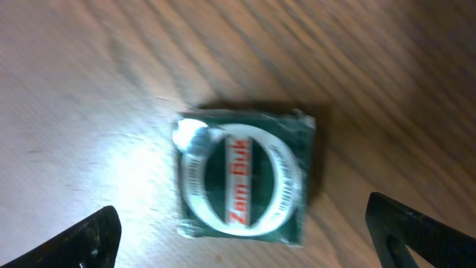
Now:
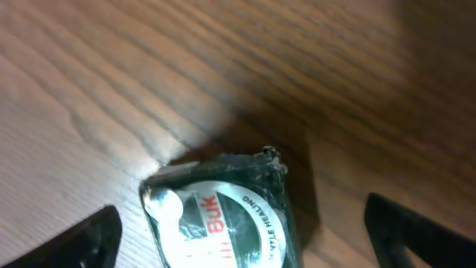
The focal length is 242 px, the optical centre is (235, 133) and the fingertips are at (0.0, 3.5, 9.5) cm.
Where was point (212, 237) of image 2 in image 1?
[232, 178]
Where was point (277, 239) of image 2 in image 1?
[293, 191]
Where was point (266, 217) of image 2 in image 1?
[288, 168]
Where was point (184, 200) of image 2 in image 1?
[216, 139]
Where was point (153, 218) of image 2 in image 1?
[180, 150]
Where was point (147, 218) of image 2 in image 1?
[173, 148]
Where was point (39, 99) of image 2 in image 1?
[80, 16]
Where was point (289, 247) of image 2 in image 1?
[303, 200]
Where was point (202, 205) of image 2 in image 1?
[232, 146]
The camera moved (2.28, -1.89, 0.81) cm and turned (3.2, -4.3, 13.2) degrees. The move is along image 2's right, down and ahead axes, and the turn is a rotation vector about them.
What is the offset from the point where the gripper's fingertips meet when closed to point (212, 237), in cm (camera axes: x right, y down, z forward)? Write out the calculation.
In image 1: (232, 178)
Lens distortion: small
Without the rotation = (232, 178) rotated by (-3.2, 4.3, -13.2) degrees = (262, 190)
Disparity in x = 262 − 212 = 50 px
Pixels from centre = 262 − 235 = 27 px
Depth = (focal length × move right − pixels from centre × move ahead) / disparity = (242 × 2.28 − 27 × 0.81) / 50 = (551.76 − 21.87) / 50 = 529.89 / 50 = 10.6 cm
Right of the camera = (x − centre x) × depth / focal length = (212 − 235) × 10.6 / 242 = -1.0 cm
Down from the camera = (y − centre y) × depth / focal length = (237 − 133) × 10.6 / 242 = 4.6 cm
From the fingertips = (right, down, depth) − fingertips = (-1.0, 4.6, 10.6) − (0.0, 3.5, 9.5) = (-1.0, 1.1, 1.1) cm
Between the fingers? maybe
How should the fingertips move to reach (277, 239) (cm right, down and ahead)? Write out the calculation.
In image 1: (293, 191)
Lens distortion: small
Without the rotation = (293, 191) rotated by (-3.2, 4.3, -13.2) degrees = (327, 189)
Disparity in x = 327 − 277 = 50 px
Pixels from centre = 327 − 235 = 92 px
Depth = (focal length × move right − pixels from centre × move ahead) / disparity = (242 × 2.28 − 92 × 0.81) / 50 = (551.76 − 74.52) / 50 = 477.24 / 50 = 9.5 cm
Right of the camera = (x − centre x) × depth / focal length = (277 − 235) × 9.5 / 242 = 1.6 cm
Down from the camera = (y − centre y) × depth / focal length = (239 − 133) × 9.5 / 242 = 4.2 cm
From the fingertips = (right, down, depth) − fingertips = (1.6, 4.2, 9.5) − (0.0, 3.5, 9.5) = (1.6, 0.7, 0.0) cm
Between the fingers? yes
